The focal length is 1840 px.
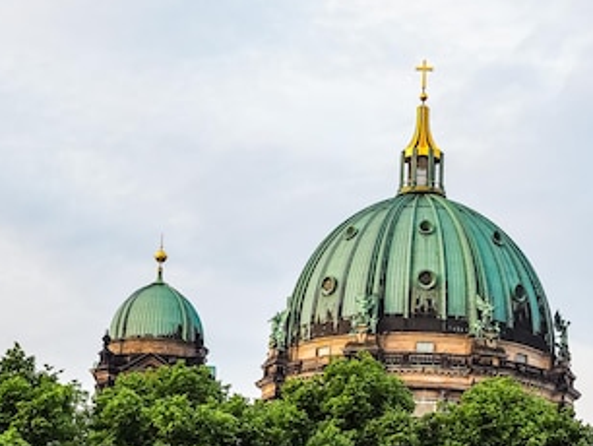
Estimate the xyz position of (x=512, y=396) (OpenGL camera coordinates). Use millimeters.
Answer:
(6546, -5259, -55458)

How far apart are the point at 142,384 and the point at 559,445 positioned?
12.5 m

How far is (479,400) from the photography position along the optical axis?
180ft

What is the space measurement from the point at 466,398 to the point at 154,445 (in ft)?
35.1

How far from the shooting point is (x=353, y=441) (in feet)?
174

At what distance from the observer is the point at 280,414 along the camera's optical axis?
52.9 m

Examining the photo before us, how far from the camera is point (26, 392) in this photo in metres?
51.0

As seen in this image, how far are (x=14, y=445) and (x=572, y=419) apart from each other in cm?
1690

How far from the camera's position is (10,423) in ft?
166

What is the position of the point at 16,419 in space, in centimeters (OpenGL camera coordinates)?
(-758, -534, -5026)

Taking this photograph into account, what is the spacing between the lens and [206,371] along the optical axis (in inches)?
2182

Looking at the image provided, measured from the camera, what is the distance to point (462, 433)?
54365mm

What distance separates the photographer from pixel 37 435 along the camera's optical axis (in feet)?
167

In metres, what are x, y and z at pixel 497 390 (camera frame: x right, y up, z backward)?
(6.09, -5.09, -55.58)

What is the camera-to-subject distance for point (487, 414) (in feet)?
178
